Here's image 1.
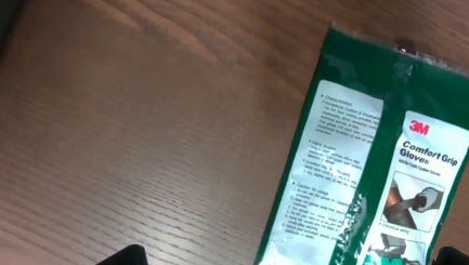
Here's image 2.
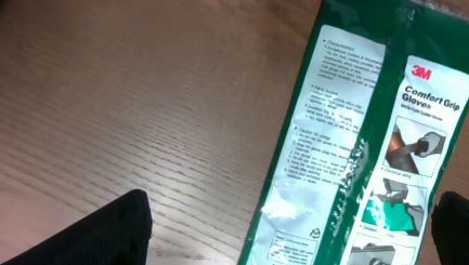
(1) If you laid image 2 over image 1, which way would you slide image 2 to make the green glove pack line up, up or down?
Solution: Down.
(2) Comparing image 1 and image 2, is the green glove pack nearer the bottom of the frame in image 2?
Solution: No.
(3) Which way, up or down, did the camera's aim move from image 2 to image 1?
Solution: Up.
